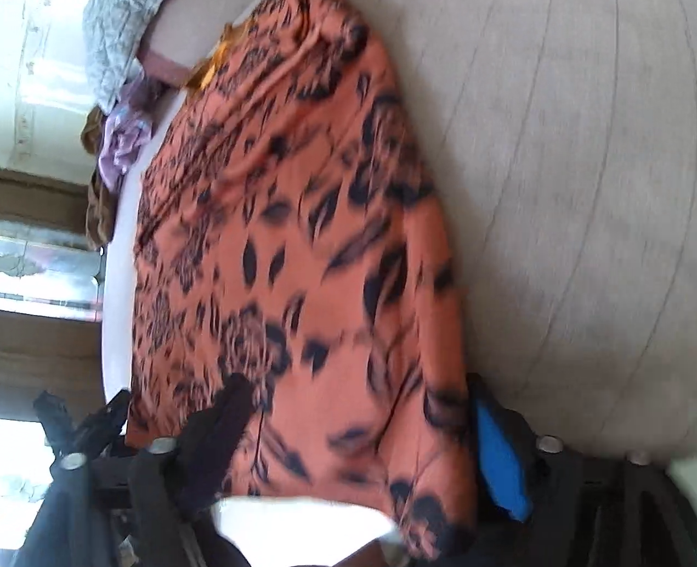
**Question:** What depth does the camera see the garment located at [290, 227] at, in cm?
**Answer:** It's roughly 19.3 cm from the lens.

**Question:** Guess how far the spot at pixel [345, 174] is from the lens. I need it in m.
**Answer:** Somewhere near 0.172 m.

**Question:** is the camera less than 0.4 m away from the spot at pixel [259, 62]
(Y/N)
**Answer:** Y

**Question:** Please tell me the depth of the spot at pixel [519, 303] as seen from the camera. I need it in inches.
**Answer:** The depth is 4.7 in.

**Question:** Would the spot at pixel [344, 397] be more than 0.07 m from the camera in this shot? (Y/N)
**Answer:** Y

